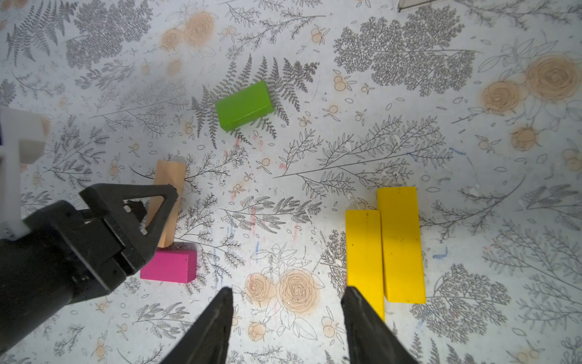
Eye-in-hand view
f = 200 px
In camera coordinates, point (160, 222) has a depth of 0.19 meters.
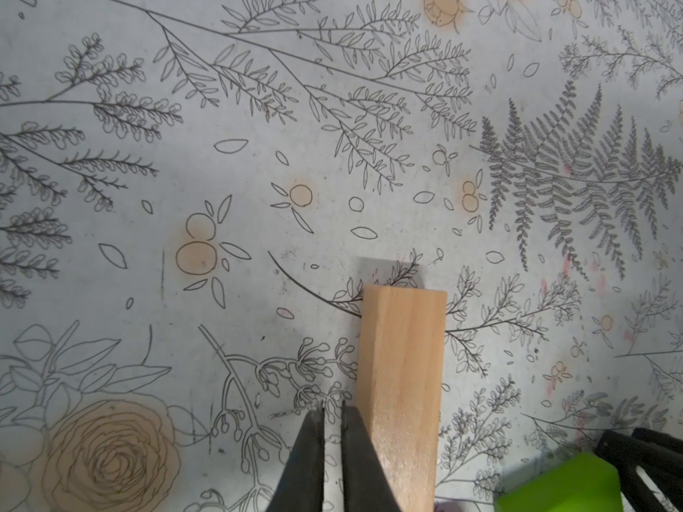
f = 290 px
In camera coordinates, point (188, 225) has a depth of 0.09 meters.
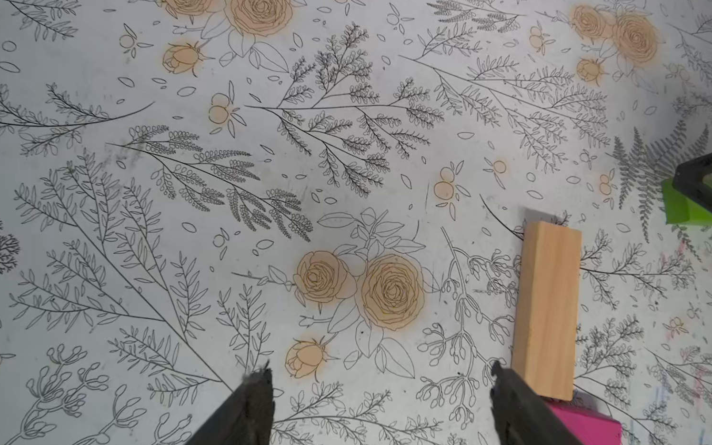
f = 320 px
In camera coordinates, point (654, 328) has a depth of 0.20 meters.
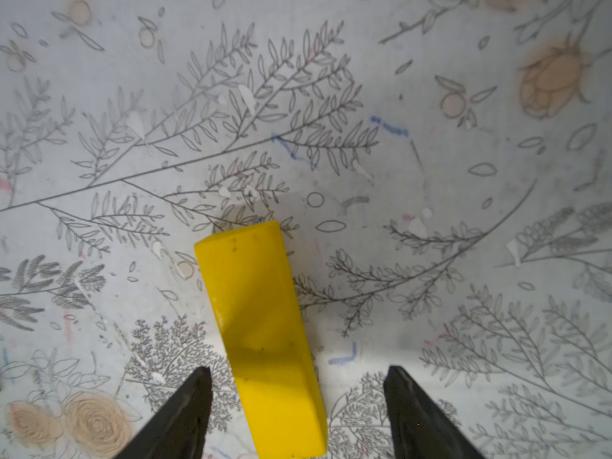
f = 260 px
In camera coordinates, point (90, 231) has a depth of 0.11 meters.
